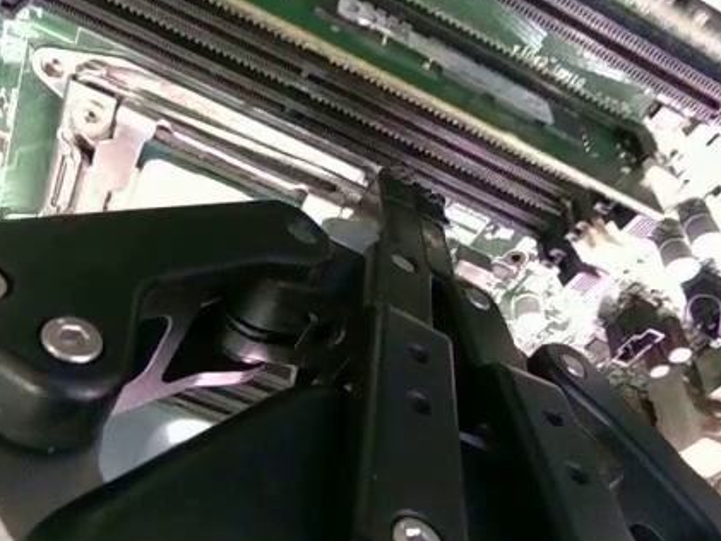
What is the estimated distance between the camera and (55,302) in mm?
75

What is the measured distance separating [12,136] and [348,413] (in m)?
0.135

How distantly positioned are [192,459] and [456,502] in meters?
0.027

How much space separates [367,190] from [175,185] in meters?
0.050

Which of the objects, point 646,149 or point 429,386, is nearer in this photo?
point 429,386

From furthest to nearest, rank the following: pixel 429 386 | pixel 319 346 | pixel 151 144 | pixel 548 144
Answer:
pixel 151 144, pixel 548 144, pixel 319 346, pixel 429 386

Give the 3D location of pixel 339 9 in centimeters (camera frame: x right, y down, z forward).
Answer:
(-0.4, -4.7, 12.2)

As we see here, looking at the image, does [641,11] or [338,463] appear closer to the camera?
[338,463]

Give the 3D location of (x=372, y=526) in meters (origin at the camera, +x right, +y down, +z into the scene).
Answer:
(0.001, 0.023, 0.062)

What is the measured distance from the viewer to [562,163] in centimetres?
12.5

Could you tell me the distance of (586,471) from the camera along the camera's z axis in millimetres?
84

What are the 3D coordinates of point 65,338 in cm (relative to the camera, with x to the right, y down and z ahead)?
(-3.1, 0.7, 7.2)

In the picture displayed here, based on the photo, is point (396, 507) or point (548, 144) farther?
point (548, 144)

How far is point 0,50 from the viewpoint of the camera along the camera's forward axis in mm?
155

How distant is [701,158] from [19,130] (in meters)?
0.167

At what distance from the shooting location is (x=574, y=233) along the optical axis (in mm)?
159

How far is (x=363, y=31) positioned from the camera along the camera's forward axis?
12.2 centimetres

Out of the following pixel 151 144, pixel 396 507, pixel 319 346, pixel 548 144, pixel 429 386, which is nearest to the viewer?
pixel 396 507

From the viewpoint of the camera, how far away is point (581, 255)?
162mm

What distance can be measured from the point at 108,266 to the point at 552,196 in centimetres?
11.3

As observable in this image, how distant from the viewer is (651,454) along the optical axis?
10.2 centimetres

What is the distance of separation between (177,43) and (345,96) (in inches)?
1.51

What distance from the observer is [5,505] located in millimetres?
65
